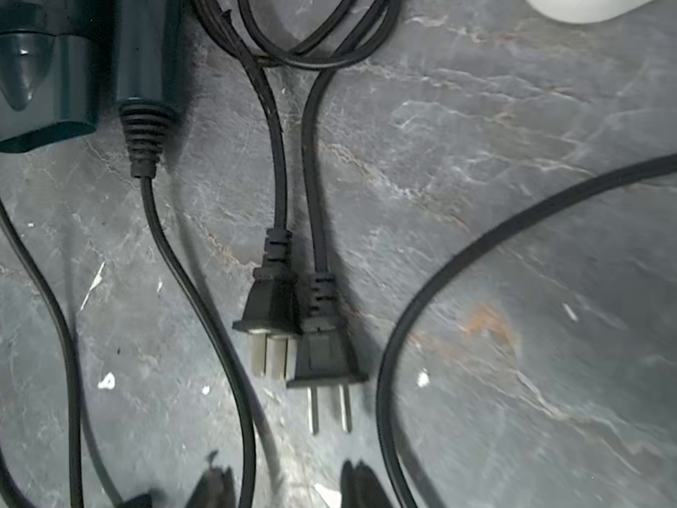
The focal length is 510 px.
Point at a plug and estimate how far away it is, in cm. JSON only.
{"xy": [326, 364], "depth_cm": 18.5}
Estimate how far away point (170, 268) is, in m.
0.225
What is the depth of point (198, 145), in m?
0.244
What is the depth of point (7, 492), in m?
0.255
